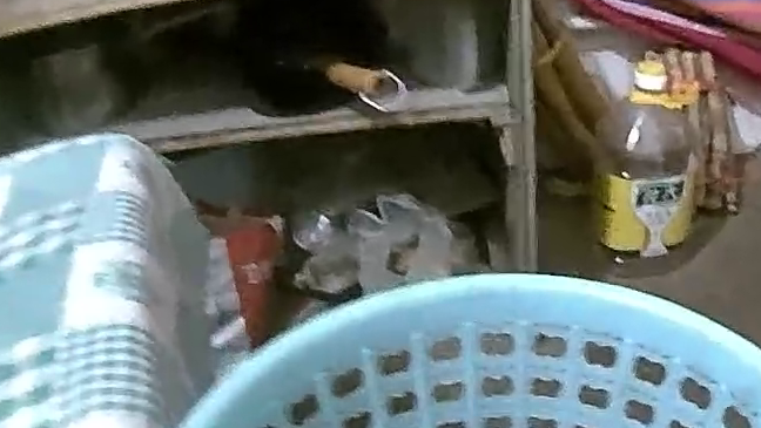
Q: Which side edge, right or left, could the yellow-labelled bottle at (x=652, y=163) reach only after the longer sideways trip?
A: left
Q: Would rotating the camera to the right push the blue basket at (x=529, y=422) further from the centre of view?
A: no
